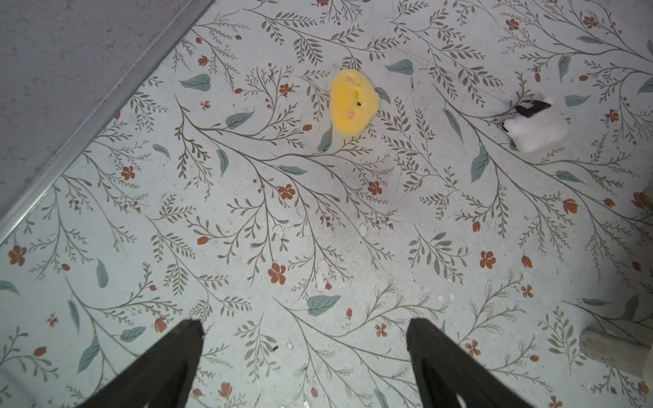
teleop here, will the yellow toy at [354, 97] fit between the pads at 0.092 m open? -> yes
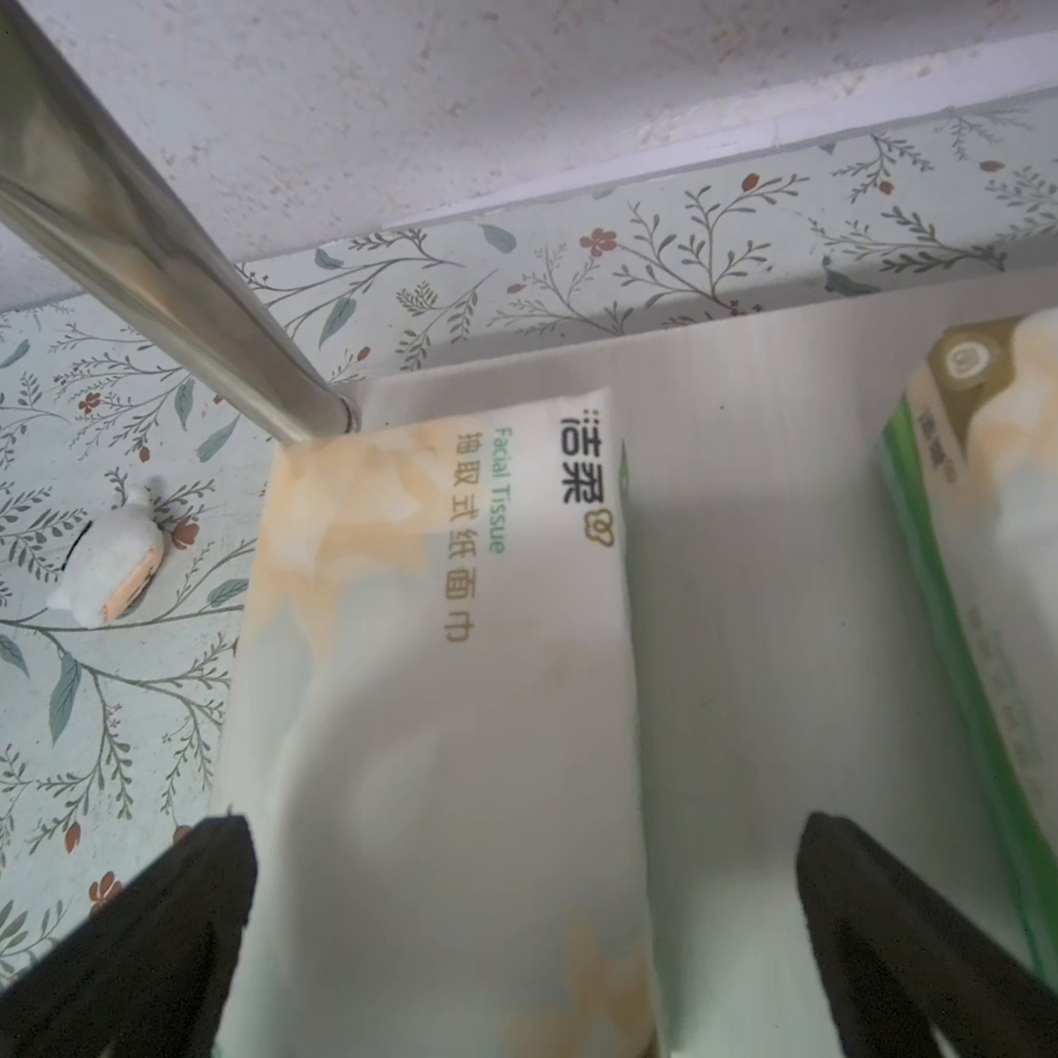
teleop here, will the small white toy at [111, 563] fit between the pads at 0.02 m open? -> no
